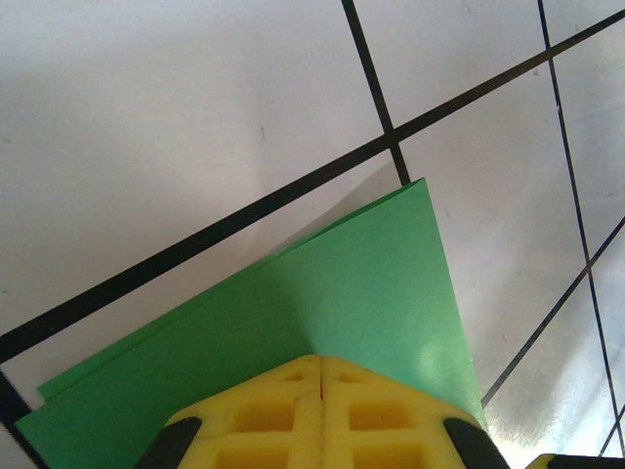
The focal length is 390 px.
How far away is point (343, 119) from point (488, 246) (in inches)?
2.93

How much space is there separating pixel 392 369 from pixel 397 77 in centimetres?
8.1

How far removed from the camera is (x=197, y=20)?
2.98 inches

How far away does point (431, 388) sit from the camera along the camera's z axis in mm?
118

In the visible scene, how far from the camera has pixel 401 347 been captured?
10.9 centimetres

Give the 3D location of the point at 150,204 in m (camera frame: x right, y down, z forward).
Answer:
(-0.030, -0.006, 0.072)

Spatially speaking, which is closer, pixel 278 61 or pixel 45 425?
pixel 45 425

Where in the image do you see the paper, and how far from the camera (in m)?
(332, 283), 0.094 m

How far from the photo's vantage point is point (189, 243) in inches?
3.03

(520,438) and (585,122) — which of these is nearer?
(520,438)

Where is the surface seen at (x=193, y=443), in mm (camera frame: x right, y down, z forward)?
(-18, 31, 58)

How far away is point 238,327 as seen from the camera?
0.08 meters

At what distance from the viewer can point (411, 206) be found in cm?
10.9

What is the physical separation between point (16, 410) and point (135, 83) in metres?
0.06

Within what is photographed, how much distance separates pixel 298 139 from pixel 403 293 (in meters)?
0.05

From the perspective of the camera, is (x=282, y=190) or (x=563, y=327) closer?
(x=282, y=190)

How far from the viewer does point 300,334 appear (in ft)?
0.29

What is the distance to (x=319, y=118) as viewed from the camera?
93 millimetres
